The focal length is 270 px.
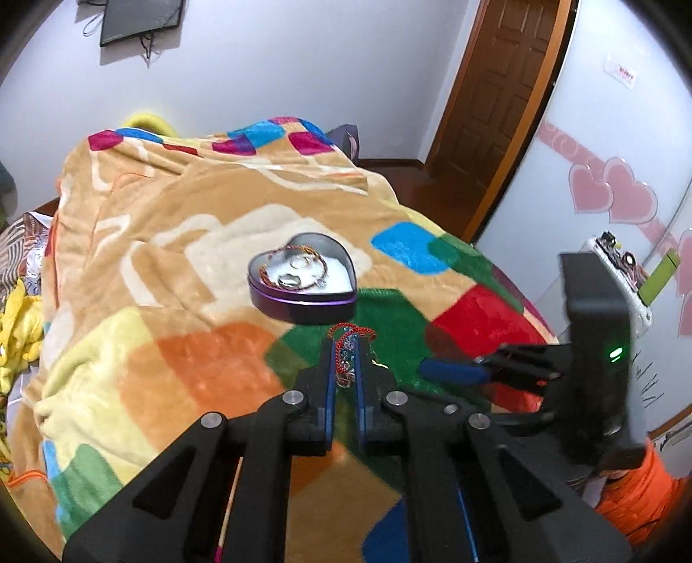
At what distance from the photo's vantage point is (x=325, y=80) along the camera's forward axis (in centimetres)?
122.2

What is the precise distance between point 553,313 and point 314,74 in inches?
64.97

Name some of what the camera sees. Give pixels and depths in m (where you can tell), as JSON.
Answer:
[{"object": "red cord bracelet", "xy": [298, 251]}, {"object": "patchwork blanket", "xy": [173, 346], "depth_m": 0.165}, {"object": "heart-shaped tin", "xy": [302, 281], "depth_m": 0.242}, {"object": "red beaded chain", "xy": [350, 342]}]

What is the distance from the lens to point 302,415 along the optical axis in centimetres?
7.4

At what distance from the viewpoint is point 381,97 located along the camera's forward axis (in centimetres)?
149.0

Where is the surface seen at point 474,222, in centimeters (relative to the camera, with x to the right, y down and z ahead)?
(63.5, -28.0, 119.3)

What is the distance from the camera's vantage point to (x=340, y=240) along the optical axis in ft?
1.07

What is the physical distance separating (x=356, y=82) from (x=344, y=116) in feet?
0.80

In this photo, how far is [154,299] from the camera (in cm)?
20.1

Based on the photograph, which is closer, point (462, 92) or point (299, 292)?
point (299, 292)

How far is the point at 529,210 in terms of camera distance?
0.95 metres

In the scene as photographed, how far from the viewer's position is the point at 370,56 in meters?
1.20

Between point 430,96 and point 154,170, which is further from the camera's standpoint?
point 430,96

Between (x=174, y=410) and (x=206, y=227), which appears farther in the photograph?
(x=206, y=227)

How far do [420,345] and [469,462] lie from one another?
7.15 inches

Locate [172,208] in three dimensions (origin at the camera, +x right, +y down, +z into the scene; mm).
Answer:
(-229, -92, 286)

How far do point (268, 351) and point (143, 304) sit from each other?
131mm

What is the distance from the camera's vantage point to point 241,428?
0.07m
